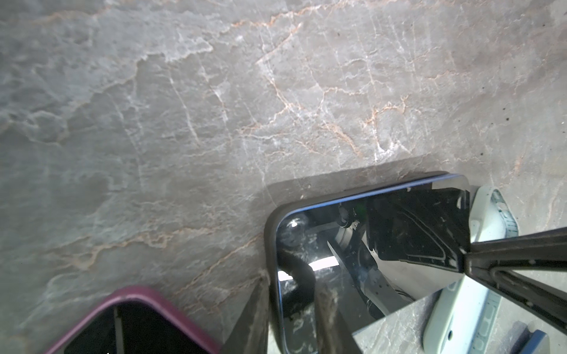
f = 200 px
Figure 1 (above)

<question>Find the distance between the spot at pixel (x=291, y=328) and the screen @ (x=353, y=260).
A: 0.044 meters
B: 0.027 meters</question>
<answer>A: 0.044 meters</answer>
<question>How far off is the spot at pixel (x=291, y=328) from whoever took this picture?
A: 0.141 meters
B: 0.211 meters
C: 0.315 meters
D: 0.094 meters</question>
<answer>D: 0.094 meters</answer>
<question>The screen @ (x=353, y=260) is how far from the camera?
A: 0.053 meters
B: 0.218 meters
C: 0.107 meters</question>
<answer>C: 0.107 meters</answer>
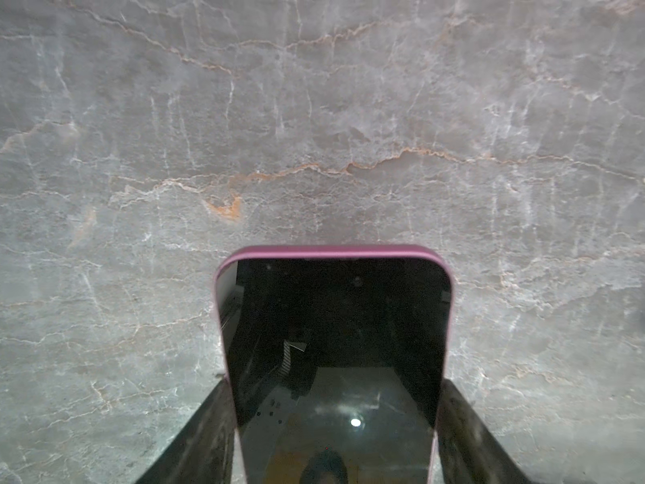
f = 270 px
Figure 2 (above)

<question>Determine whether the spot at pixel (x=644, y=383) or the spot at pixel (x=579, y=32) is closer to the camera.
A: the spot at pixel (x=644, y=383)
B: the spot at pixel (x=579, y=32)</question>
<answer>B: the spot at pixel (x=579, y=32)</answer>
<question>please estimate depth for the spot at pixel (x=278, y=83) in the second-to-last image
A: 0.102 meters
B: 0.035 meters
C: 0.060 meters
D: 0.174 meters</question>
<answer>A: 0.102 meters</answer>
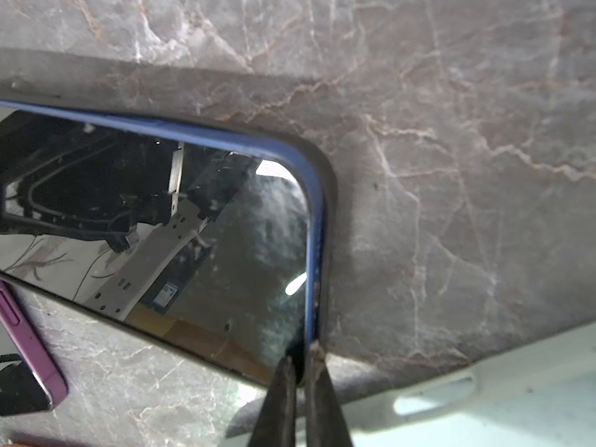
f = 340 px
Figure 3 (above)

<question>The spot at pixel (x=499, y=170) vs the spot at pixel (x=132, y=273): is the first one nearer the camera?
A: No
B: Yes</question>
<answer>B: Yes</answer>
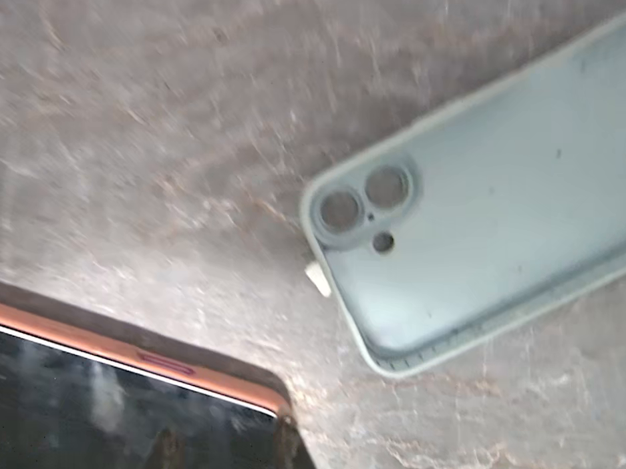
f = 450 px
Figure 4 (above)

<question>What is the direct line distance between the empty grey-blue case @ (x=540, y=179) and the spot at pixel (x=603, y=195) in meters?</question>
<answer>0.023 meters</answer>
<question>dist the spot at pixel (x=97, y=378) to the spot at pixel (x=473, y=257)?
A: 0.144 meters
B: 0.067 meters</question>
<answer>A: 0.144 meters</answer>
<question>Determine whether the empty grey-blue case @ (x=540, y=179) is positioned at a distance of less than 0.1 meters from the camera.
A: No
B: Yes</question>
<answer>A: No</answer>
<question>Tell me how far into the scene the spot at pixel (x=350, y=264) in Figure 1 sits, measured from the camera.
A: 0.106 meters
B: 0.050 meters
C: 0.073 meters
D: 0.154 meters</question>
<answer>A: 0.106 meters</answer>
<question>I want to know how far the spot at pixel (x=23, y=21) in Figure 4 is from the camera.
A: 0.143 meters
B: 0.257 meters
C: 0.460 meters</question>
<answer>A: 0.143 meters</answer>
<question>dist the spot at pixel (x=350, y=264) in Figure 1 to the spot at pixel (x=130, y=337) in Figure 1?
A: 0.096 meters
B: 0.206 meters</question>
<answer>A: 0.096 meters</answer>
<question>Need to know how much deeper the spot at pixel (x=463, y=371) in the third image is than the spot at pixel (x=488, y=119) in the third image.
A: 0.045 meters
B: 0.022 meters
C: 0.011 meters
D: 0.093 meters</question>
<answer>B: 0.022 meters</answer>
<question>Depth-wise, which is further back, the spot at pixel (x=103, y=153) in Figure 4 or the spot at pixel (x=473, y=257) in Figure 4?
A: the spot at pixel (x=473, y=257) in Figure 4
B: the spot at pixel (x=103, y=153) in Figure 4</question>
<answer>A: the spot at pixel (x=473, y=257) in Figure 4</answer>
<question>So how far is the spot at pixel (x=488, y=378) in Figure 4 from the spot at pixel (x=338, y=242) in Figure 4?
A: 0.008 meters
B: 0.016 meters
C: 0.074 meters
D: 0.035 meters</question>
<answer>C: 0.074 meters</answer>
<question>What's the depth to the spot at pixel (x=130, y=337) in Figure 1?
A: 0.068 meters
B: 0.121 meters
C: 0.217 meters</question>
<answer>A: 0.068 meters</answer>
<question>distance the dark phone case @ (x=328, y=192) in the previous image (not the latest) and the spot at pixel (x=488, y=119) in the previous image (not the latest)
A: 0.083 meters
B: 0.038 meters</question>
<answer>B: 0.038 meters</answer>
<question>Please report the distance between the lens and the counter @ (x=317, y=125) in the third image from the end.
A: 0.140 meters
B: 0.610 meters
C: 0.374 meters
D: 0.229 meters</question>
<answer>A: 0.140 meters</answer>
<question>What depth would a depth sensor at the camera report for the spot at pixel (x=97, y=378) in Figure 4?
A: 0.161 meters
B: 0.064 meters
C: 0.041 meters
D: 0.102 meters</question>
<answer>A: 0.161 meters</answer>
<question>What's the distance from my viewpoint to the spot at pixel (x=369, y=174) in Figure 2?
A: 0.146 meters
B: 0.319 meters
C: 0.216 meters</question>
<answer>A: 0.146 meters</answer>
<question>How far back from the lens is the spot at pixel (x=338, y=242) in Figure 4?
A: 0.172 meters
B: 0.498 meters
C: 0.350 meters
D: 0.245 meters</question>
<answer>A: 0.172 meters</answer>
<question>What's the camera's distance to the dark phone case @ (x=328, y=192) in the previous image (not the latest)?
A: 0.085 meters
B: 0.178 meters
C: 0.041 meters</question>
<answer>A: 0.085 meters</answer>
